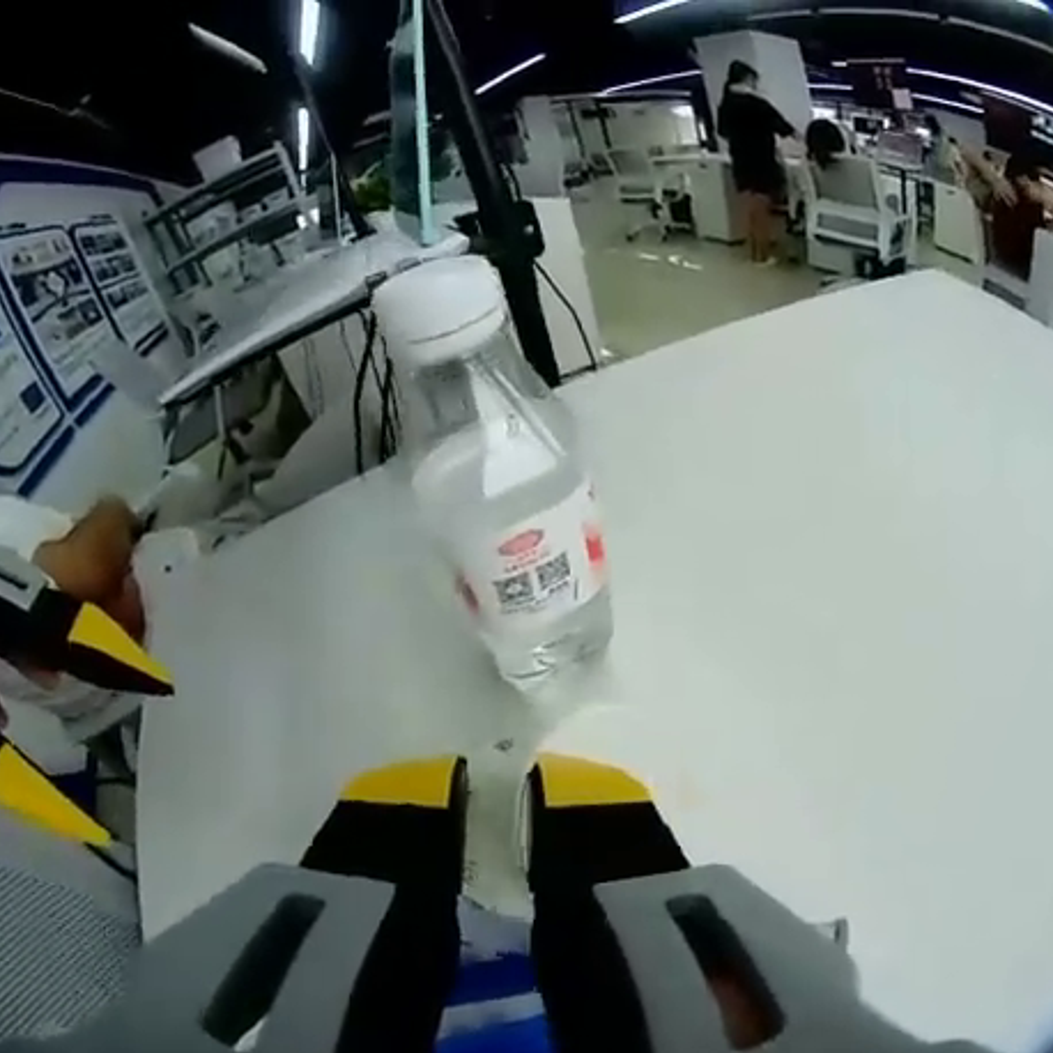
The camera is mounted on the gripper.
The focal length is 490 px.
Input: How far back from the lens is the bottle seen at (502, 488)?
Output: I'd estimate 12.9 centimeters.
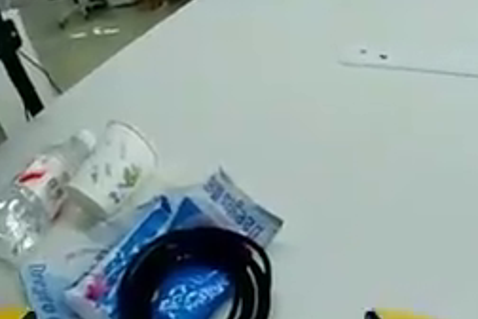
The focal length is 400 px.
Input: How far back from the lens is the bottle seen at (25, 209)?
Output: I'd estimate 38.6 centimeters.
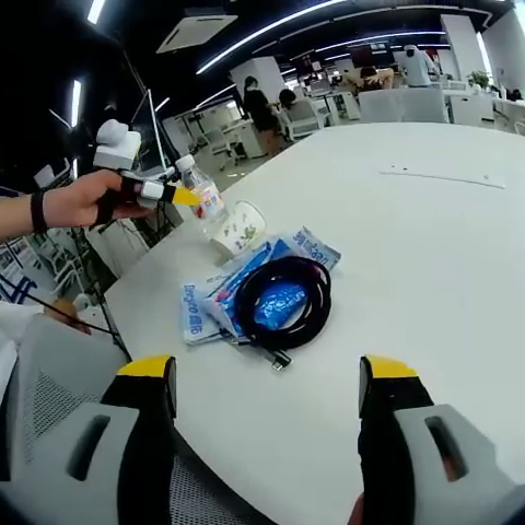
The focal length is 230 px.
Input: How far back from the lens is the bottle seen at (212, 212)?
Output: I'd estimate 39.5 centimeters.
